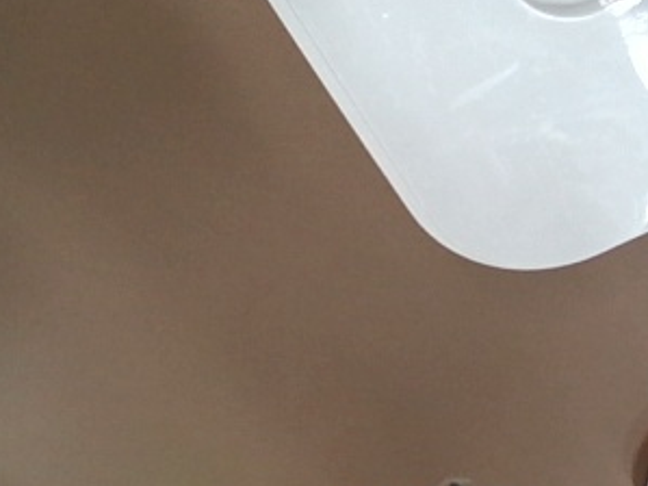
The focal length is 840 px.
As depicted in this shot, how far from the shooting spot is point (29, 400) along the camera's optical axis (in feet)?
1.988

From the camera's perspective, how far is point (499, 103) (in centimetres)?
30.9

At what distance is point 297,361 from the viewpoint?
579 mm

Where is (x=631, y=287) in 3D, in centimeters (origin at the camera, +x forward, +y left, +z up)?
(53.6, -20.3, -2.9)

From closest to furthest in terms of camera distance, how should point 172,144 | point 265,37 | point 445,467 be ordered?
1. point 265,37
2. point 172,144
3. point 445,467

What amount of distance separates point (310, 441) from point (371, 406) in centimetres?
5.7

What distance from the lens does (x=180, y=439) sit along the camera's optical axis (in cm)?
62.4

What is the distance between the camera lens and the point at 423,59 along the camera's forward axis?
30.2 cm

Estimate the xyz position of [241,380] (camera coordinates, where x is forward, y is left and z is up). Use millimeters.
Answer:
(591, 57, -97)

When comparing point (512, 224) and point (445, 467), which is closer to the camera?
point (512, 224)

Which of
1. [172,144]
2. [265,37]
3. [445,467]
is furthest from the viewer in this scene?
[445,467]

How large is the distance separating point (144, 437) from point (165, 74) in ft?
0.923

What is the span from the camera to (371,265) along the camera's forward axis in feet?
1.751

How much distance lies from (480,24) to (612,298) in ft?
0.997

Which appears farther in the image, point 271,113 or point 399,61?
point 271,113

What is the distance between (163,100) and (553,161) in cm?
24.2

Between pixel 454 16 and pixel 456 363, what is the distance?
33.0cm

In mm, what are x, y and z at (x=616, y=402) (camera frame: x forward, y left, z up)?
(594, -215, -117)

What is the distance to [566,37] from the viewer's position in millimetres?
294

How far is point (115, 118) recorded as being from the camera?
48.7cm

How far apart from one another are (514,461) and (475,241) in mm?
343

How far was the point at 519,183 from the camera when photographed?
326 mm
